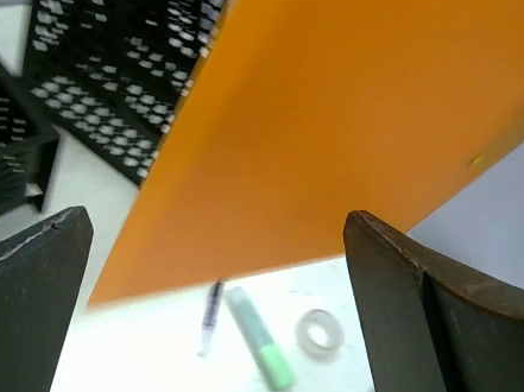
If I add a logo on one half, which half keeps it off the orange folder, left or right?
left
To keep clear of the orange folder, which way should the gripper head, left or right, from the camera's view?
left
